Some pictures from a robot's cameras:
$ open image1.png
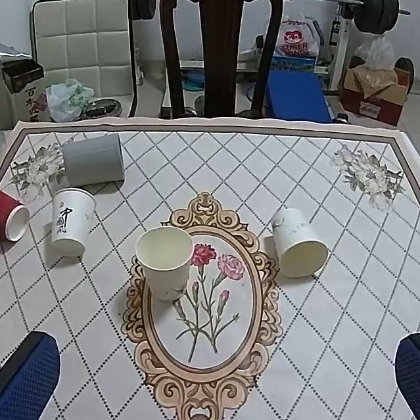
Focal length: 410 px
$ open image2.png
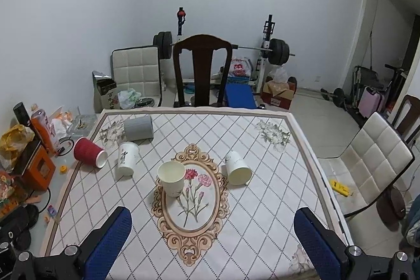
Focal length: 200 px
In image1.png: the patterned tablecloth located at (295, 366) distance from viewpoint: 496 millimeters.
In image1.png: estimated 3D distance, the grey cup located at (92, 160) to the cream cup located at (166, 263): 272 millimeters.
